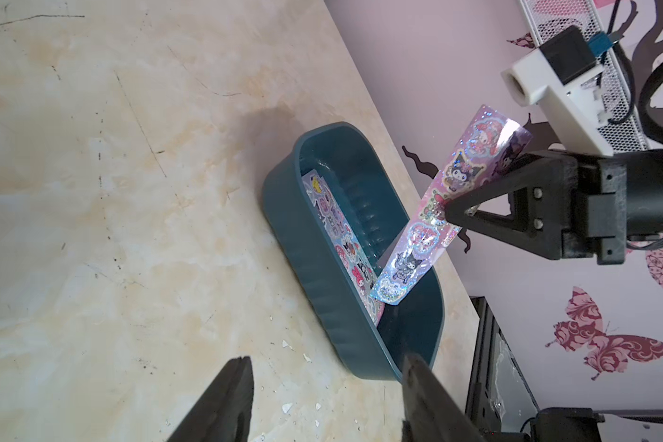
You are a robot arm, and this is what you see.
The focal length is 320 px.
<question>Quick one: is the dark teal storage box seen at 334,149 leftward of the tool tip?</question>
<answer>No.</answer>
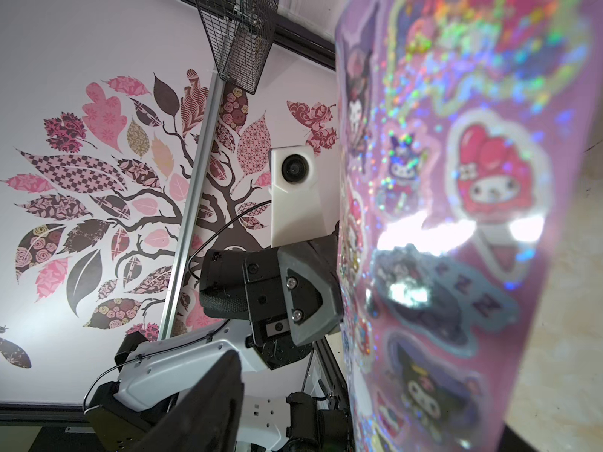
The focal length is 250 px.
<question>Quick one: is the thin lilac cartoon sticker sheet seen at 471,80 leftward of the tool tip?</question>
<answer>No.</answer>
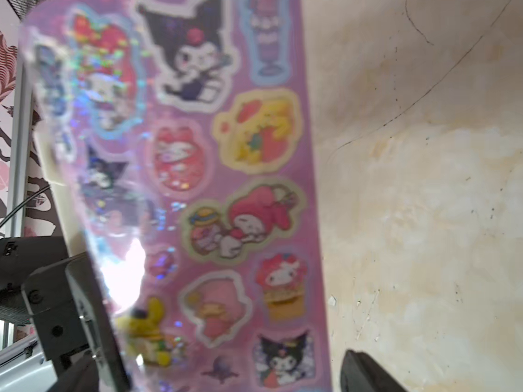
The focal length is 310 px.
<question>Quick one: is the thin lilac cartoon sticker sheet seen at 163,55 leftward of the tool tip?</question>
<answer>Yes.</answer>
